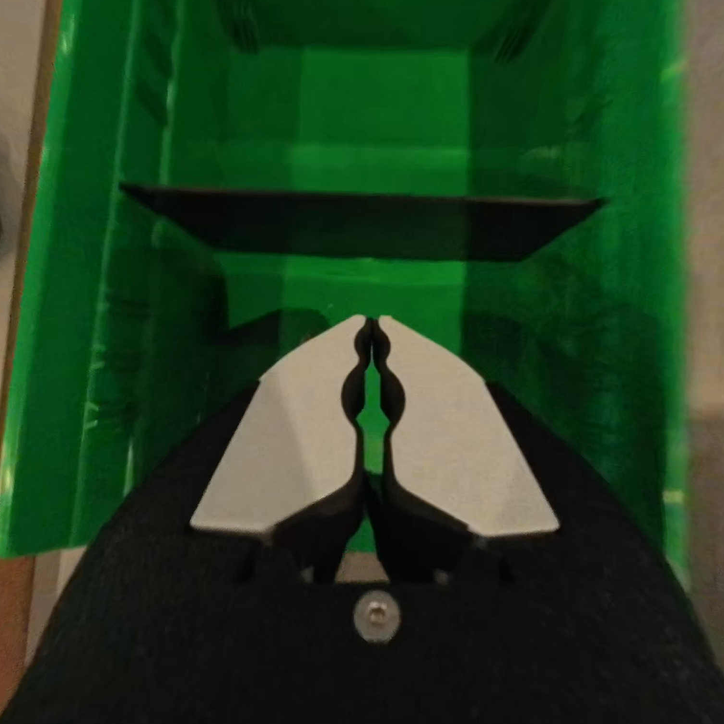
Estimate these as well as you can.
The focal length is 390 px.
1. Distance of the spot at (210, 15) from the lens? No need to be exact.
21 centimetres from the camera.
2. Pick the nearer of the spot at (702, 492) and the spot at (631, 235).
The spot at (631, 235) is nearer the lens.
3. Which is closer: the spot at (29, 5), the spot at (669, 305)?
Pretty sure it's the spot at (669, 305).
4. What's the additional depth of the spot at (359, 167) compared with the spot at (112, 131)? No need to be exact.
The spot at (359, 167) sits 8 centimetres further back.
